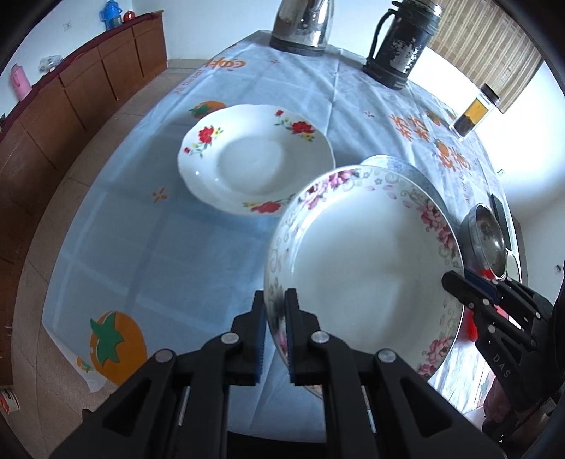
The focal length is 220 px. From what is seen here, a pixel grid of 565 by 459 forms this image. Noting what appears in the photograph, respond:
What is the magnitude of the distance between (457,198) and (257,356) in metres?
0.452

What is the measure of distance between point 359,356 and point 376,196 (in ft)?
0.423

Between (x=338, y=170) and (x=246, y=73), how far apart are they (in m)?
0.362

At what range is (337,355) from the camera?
66 mm

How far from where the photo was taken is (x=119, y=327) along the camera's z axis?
165 mm

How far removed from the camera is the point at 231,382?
6.6 centimetres

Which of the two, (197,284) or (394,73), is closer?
(197,284)

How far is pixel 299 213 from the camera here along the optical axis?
13.5cm

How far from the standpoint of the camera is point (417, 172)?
25.8 centimetres

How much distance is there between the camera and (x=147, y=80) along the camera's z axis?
1.417 meters

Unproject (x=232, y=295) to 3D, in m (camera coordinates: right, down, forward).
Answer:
(-0.041, 0.051, 0.198)

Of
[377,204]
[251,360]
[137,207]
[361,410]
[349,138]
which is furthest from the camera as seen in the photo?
[349,138]

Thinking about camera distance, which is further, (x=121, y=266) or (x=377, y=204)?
(x=121, y=266)

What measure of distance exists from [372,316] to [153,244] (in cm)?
21.6

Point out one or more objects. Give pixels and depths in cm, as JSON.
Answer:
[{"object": "pink-flowered plate", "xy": [367, 268], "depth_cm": 15.3}, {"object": "worktop", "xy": [148, 233], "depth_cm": 20.3}, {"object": "red-flowered plate", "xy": [254, 159], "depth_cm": 25.1}]

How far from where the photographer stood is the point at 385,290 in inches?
5.99

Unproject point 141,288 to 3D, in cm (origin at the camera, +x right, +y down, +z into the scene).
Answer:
(-13.6, 4.8, 18.4)

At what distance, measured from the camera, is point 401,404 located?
0.042 metres
